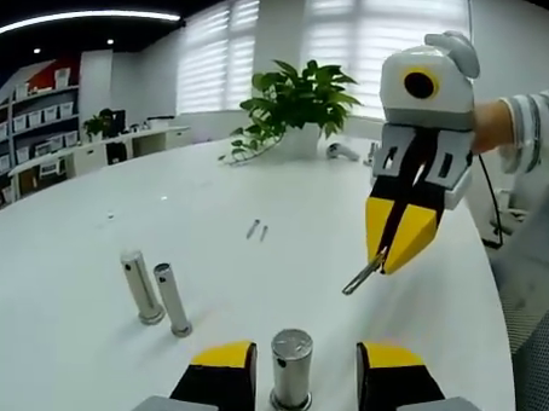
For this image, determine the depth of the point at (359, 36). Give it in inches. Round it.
80 inches.

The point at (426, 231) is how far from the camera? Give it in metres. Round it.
I'd estimate 0.14 metres.

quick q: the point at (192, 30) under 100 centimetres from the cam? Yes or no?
No.

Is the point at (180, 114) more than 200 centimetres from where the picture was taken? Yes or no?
Yes.

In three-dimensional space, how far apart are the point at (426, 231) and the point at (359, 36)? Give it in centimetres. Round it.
~265 centimetres

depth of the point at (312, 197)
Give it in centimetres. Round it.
Somewhere near 50 centimetres.

